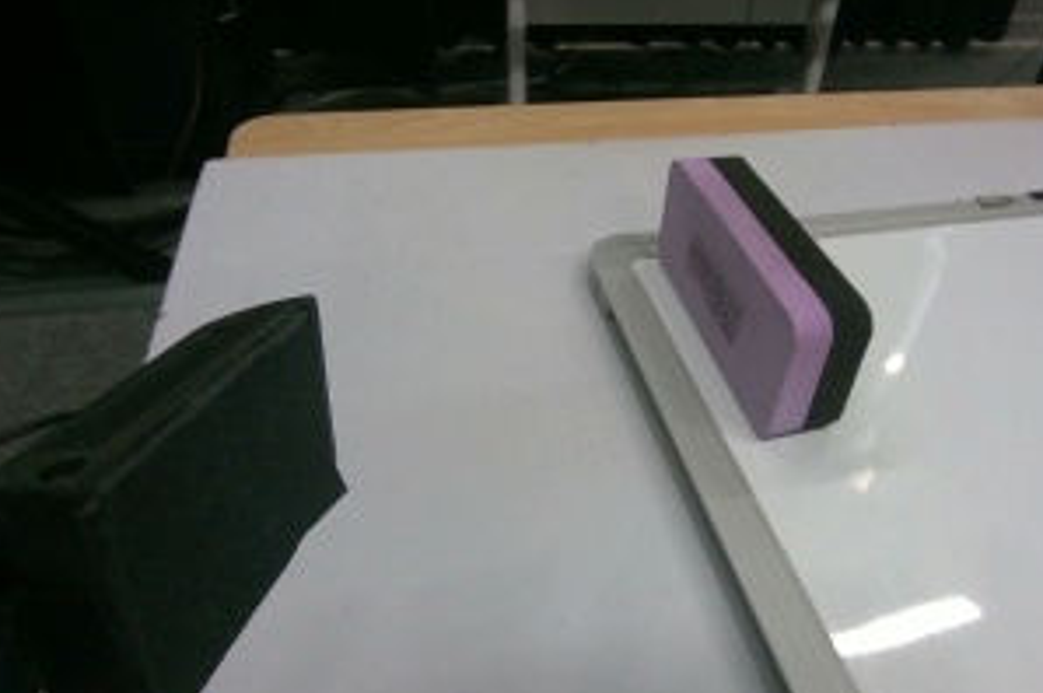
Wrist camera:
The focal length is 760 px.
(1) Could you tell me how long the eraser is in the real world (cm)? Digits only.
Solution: 11.0
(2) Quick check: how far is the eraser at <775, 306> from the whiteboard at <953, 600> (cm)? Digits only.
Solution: 9.6
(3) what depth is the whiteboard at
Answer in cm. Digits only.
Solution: 21.1
